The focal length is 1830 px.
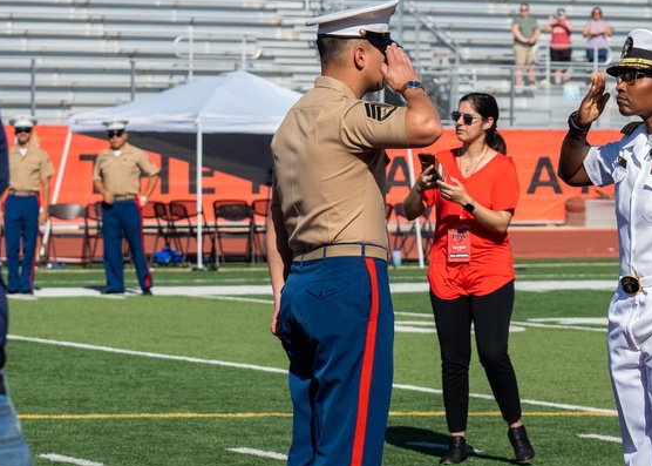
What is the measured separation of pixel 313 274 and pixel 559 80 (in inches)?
1036

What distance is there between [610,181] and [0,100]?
24514 mm

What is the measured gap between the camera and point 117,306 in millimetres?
19029

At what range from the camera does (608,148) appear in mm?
6425

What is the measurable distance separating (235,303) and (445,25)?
51.9 ft

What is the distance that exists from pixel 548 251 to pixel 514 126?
238 centimetres

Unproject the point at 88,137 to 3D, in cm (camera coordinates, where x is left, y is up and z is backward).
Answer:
(356, 142, -2767)

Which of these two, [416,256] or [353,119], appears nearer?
[353,119]

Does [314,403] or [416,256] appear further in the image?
[416,256]

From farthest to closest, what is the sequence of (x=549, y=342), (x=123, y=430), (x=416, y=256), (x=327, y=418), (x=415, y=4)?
1. (x=415, y=4)
2. (x=416, y=256)
3. (x=549, y=342)
4. (x=123, y=430)
5. (x=327, y=418)

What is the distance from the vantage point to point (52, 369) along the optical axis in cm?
1331

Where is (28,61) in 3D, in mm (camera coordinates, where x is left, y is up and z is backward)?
(4940, 2845, -30707)

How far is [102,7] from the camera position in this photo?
3323 cm

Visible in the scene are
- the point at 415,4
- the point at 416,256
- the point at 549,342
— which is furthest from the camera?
the point at 415,4

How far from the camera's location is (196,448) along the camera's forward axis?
31.3 ft

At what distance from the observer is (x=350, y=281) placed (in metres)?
5.74

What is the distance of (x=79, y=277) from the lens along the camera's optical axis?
24.2 meters

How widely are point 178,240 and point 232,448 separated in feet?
60.6

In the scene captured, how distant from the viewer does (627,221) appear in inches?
243

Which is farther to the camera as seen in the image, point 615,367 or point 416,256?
point 416,256

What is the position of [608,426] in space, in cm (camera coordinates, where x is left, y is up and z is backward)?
(-162, -111, -1050)

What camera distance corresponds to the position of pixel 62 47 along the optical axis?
3159cm

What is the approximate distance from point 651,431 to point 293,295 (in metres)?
1.31
